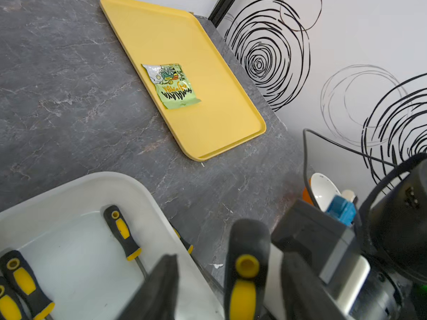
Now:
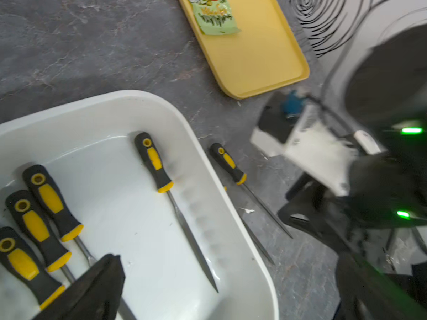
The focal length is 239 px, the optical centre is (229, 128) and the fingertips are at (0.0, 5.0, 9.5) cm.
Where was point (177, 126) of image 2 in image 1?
[142, 197]
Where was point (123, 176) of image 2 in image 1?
[93, 248]
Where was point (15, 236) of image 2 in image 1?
out of view
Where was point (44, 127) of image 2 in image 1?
[20, 217]
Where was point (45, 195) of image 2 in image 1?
[19, 278]
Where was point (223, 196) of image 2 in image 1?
[187, 258]
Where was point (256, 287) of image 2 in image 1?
out of view
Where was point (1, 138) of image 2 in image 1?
out of view
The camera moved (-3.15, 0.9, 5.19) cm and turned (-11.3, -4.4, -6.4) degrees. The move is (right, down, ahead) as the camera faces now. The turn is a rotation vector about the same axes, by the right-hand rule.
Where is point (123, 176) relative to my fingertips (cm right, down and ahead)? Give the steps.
Match in image 1: (93, 248)
Lens distortion: small
With the camera's turn undone = (93, 248) rotated by (11.3, 4.4, 6.4) degrees = (116, 178)
Disparity in x = 116 - 123 = -7 px, too small to triangulate
Depth by eye ≈ 23.2 cm
Right of the camera ≈ -10.3 cm
Down from the camera ≈ 4.4 cm
Offset = (right, down, depth) - fingertips = (-10.3, 4.4, 23.2) - (0.0, 5.0, 9.5) = (-10.3, -0.6, 13.7) cm
Between the fingers? no
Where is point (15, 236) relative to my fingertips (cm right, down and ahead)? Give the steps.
Match in image 1: out of view, so can't triangulate
Depth by eye ≈ 16.6 cm
Right of the camera ≈ -14.9 cm
Down from the camera ≈ 7.1 cm
Offset = (right, down, depth) - fingertips = (-14.9, 7.1, 16.6) - (0.0, 5.0, 9.5) = (-14.9, 2.1, 7.1) cm
Between the fingers? no
